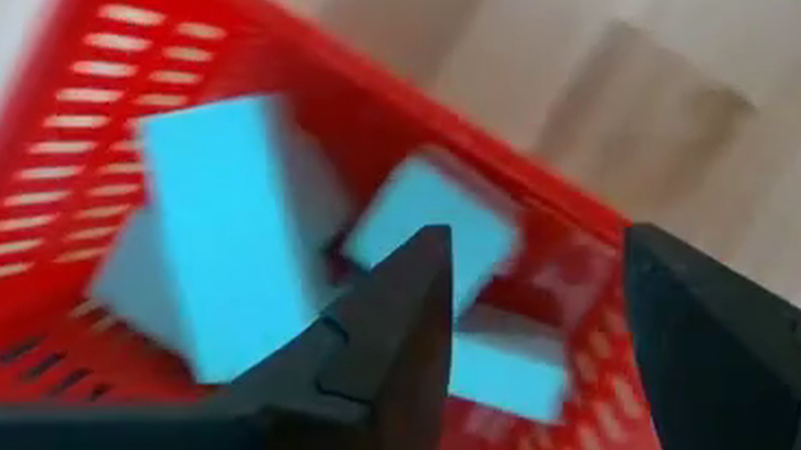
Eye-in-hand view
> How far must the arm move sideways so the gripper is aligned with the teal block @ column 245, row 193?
6.0 cm to the left
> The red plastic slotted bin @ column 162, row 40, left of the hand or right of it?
Left
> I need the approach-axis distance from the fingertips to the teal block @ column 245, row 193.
Approximately 3.9 cm
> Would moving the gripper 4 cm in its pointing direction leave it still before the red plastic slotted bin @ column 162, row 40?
Yes
